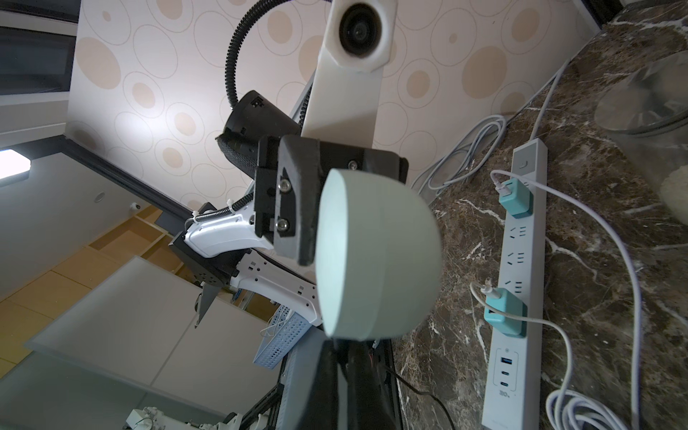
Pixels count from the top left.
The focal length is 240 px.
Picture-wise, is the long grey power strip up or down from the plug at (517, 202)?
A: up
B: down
B
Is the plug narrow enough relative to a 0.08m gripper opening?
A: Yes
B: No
A
